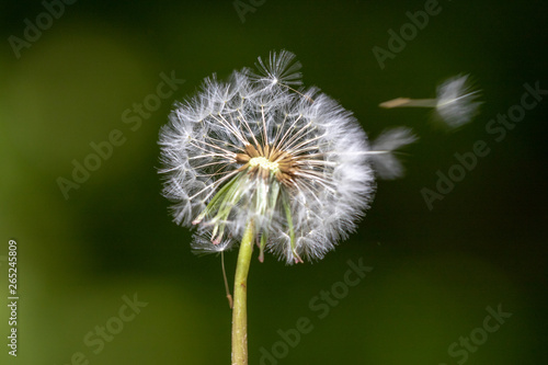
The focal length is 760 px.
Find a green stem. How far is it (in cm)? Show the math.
Pixel: (241, 298)
Endpoints: (237, 364), (250, 220)
Apparent size = sqrt((250 - 237)**2 + (364 - 220)**2) = 145 px
True size ~ 2.8 cm
Depth = focal length * true size / apparent size = 760 * 2.8 / 145 = 14.7 cm
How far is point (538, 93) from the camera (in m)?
0.188
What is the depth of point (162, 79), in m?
0.188
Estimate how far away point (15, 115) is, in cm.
18.5
